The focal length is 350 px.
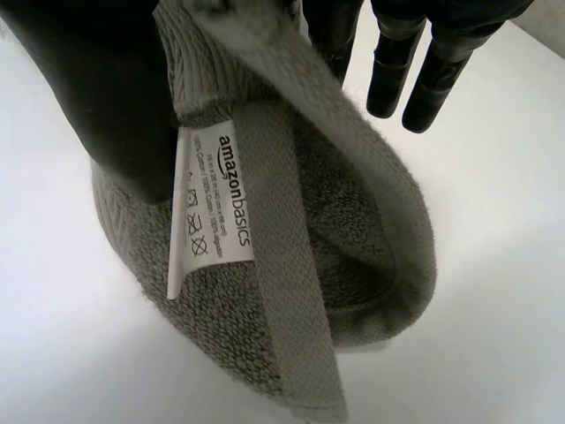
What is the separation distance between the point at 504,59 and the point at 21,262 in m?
0.574

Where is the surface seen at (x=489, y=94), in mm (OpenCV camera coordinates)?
(241, -132, 395)

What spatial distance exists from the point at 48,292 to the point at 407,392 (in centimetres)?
24.9

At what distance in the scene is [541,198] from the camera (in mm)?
322

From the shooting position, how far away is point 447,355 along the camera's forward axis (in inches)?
9.40

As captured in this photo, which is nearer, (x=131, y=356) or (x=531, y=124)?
(x=131, y=356)

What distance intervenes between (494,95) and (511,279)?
0.231m

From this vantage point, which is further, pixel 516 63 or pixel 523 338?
pixel 516 63

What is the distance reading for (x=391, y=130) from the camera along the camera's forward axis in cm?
34.8

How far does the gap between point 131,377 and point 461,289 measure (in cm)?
24.1

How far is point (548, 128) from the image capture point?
0.382 m

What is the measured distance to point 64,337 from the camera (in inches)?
8.72

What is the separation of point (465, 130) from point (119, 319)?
35.9 centimetres

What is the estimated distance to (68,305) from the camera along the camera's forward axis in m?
0.231

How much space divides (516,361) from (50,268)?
0.335m

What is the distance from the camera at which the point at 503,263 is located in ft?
0.924

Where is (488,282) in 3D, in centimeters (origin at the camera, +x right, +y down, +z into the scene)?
(16.5, 5.7, 27.1)

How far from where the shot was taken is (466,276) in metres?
0.272

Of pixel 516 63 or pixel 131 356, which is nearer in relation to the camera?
pixel 131 356

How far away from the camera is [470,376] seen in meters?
0.235

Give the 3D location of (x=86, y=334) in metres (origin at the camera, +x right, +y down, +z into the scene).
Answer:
(-0.125, 0.081, 0.224)
